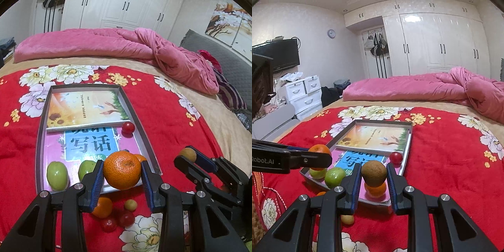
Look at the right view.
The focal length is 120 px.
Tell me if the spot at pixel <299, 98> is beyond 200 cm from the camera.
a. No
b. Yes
a

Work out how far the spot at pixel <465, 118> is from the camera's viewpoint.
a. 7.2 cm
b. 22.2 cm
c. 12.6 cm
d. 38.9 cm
d

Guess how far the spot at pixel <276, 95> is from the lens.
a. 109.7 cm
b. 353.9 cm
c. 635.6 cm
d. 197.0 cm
a

